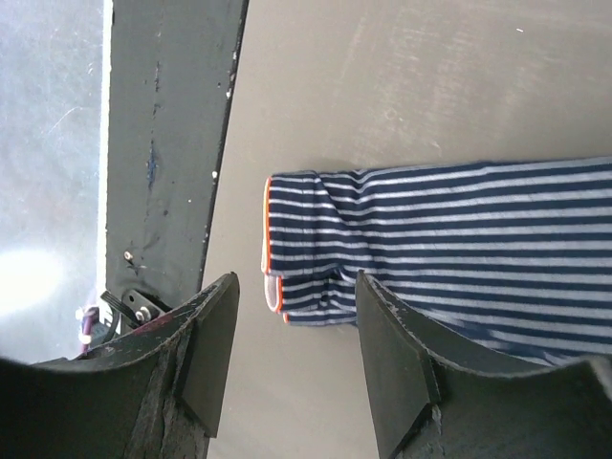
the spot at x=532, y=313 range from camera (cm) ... 15.5
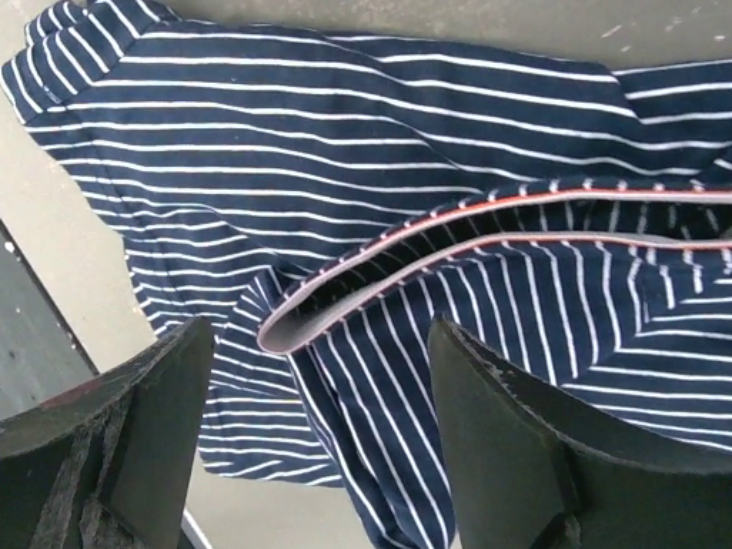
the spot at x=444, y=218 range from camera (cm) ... 14.5
